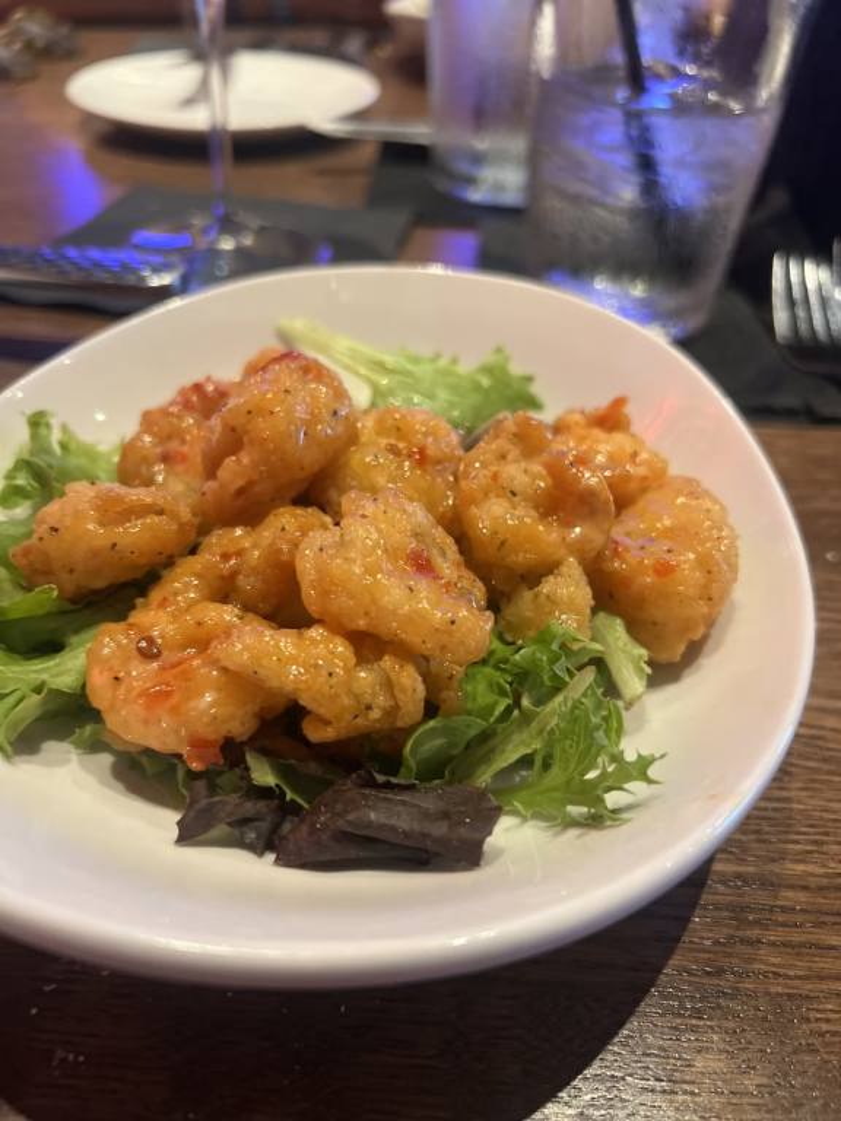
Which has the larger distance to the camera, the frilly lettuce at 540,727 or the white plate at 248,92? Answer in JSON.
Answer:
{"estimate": "white plate"}
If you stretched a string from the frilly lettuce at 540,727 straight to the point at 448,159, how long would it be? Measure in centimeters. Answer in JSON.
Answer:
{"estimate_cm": 38.9}
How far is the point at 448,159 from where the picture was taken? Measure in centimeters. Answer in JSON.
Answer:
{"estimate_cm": 65.5}
